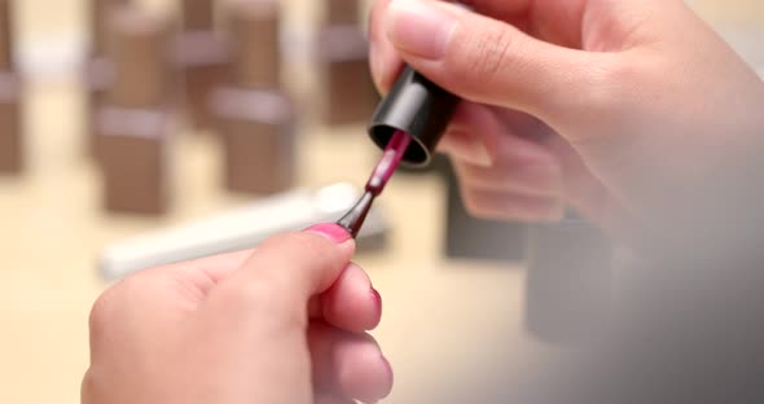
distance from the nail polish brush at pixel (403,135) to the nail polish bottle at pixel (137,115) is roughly 19.6 centimeters
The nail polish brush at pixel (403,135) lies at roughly 49.0 centimeters from the camera.
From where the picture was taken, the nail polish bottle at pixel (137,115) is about 65.9 centimeters away.
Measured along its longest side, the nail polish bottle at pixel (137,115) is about 7.7 centimeters.
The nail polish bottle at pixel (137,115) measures 2.9 centimeters across.
